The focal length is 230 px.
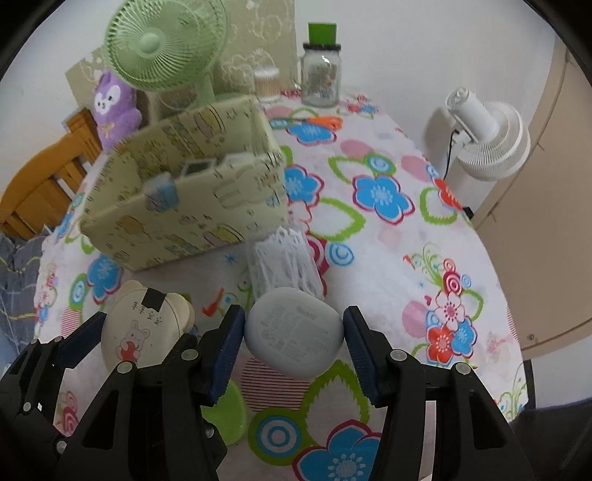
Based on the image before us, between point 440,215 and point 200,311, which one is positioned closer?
point 200,311

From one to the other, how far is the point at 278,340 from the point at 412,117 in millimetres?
764

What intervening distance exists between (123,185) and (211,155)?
125 mm

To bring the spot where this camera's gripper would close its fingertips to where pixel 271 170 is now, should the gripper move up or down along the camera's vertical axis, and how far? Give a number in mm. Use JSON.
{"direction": "up", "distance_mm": 98}

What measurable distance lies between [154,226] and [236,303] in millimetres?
102

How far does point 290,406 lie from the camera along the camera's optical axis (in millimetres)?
156

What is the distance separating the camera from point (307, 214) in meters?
0.250

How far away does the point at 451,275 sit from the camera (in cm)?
20.6

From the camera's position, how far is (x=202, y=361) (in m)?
0.072

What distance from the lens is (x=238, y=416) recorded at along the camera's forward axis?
0.145m

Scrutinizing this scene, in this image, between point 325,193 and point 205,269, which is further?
point 325,193

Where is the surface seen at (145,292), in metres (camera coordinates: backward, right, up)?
(-0.130, -0.102, -0.026)

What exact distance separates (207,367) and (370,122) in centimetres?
44.6

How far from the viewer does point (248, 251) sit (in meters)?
0.228

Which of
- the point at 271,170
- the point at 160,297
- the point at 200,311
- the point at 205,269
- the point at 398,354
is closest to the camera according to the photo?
the point at 398,354

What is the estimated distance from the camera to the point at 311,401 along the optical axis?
0.158 meters

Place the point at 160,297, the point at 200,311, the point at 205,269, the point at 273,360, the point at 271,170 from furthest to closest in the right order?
the point at 205,269
the point at 200,311
the point at 271,170
the point at 160,297
the point at 273,360

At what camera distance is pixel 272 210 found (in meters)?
0.199

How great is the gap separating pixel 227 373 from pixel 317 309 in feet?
0.179

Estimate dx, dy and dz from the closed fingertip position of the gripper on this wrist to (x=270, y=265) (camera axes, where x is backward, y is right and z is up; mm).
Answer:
(-77, -23, 26)

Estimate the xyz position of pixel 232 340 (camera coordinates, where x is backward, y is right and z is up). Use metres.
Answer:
(-0.094, -0.027, -0.039)

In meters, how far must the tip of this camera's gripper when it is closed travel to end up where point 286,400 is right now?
0.090

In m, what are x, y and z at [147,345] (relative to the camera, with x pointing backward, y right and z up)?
(-0.112, -0.092, -0.057)

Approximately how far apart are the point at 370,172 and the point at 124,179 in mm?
324

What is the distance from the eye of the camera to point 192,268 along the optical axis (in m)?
0.222

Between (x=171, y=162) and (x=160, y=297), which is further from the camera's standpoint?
(x=171, y=162)

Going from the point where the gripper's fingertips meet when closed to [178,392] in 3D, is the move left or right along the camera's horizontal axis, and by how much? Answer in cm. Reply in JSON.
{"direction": "left", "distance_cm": 3.7}
